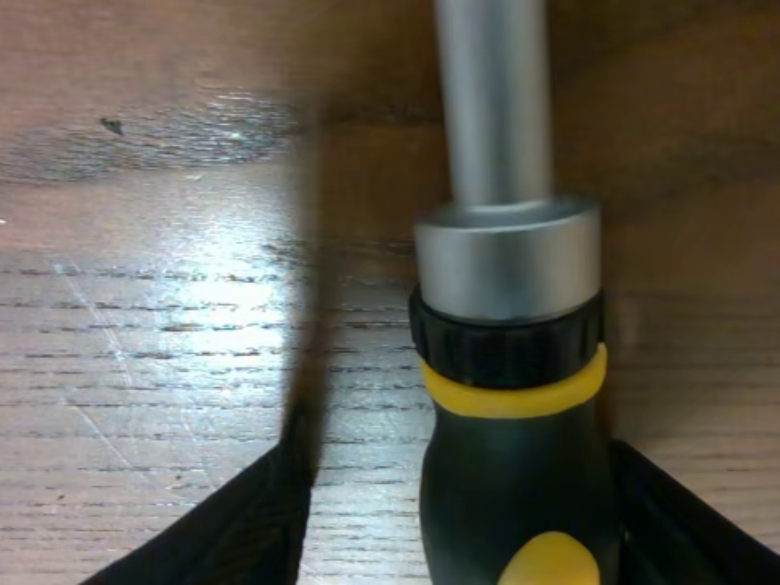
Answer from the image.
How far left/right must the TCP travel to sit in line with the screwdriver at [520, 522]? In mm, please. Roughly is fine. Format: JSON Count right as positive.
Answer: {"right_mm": 9}
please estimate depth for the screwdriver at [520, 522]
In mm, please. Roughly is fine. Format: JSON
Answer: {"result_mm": 65}
